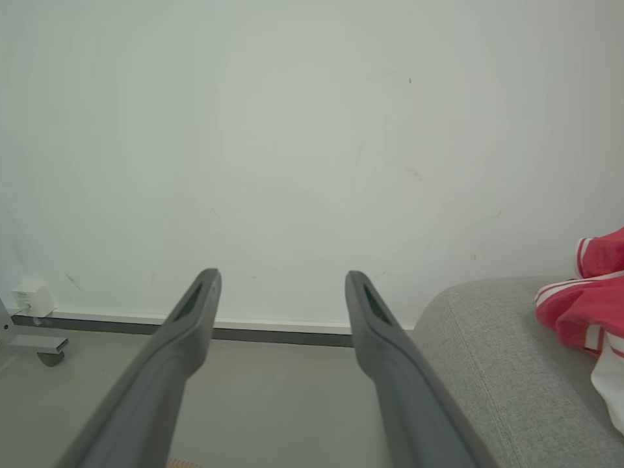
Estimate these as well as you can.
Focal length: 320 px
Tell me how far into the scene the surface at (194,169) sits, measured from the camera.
26 inches
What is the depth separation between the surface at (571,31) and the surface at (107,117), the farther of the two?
5 inches
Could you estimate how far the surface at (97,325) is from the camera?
34 inches
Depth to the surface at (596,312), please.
10 inches
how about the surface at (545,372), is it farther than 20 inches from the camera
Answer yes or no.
No
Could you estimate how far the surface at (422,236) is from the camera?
26 inches
